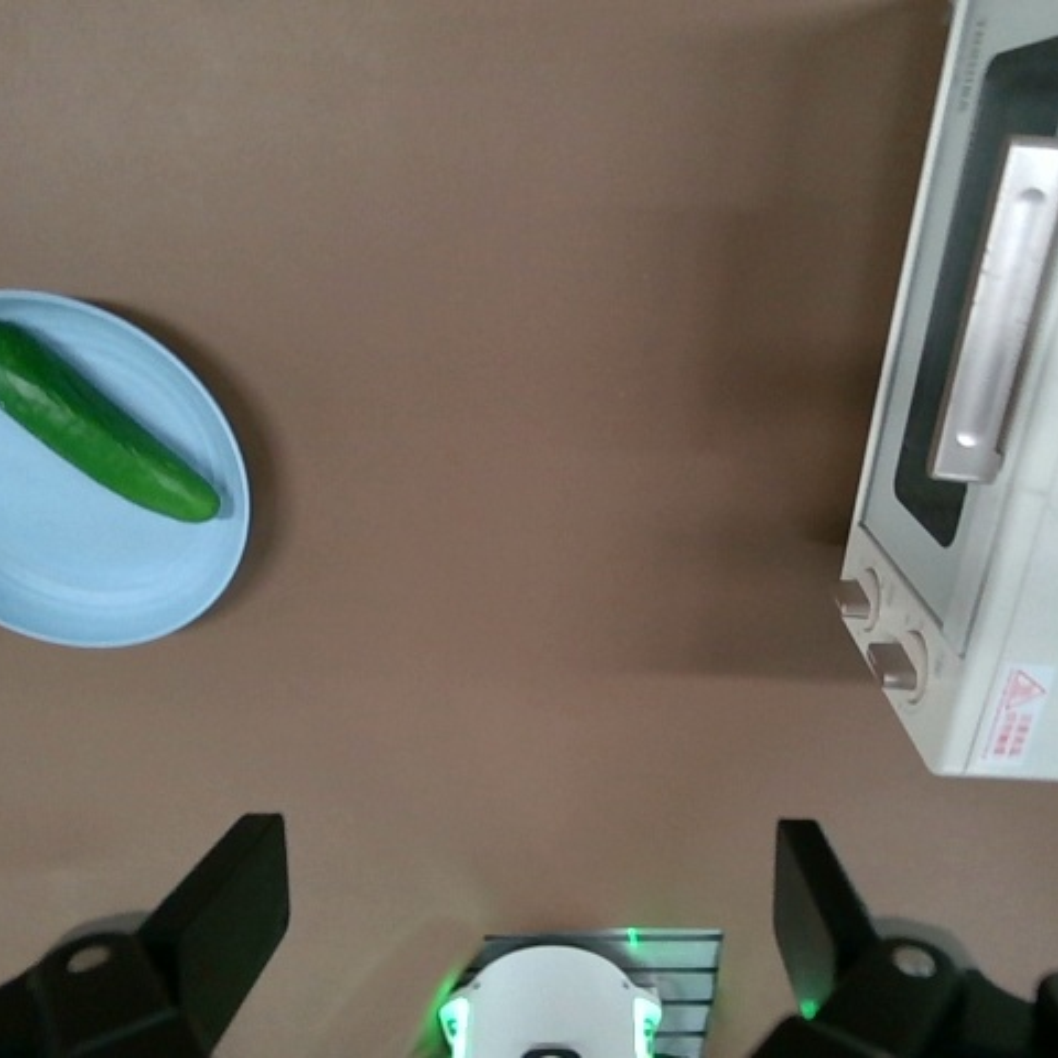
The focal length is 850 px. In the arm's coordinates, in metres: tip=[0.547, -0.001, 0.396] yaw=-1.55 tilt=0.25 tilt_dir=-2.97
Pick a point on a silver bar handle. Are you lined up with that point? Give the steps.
Silver bar handle: at (1039, 175)
Where the gripper would land: (559, 379)
Gap right in the image: about 0.182 m
Gap up in the image: about 0.111 m
Image right, in the arm's axes = (cos(yaw), sin(yaw)) = (cos(-1.55), sin(-1.55)) = (0.021, -1.000)
Image up, in the arm's axes = (-sin(yaw), cos(yaw)) = (1.000, 0.021)
Move = gap right * image right + gap up * image up = 0.182 * (0.021, -1.000) + 0.111 * (1.000, 0.021) = (0.115, -0.180) m
Goal = tip + move = (0.547, -0.001) + (0.115, -0.180) = (0.662, -0.181) m
Length of the move = sqrt(0.115^2 + (-0.180)^2) = 0.214 m
Lined up (within 0.02 m)? 0.214 >= 0.02, so no
